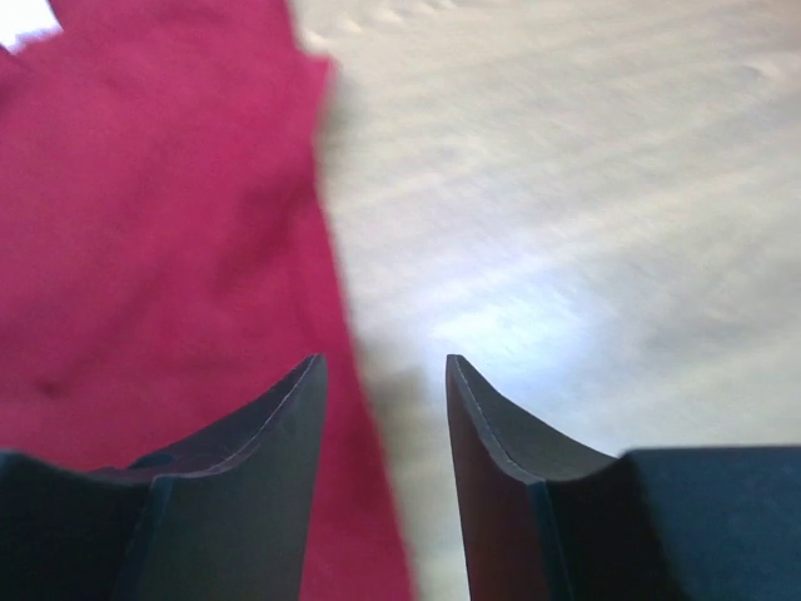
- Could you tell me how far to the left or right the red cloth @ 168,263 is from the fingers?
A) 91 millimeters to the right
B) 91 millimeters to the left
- B
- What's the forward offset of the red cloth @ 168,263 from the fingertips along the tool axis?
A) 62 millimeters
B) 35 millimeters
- A
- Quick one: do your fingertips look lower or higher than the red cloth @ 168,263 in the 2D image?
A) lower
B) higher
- A
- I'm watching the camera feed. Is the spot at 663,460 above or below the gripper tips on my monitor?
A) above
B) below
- B
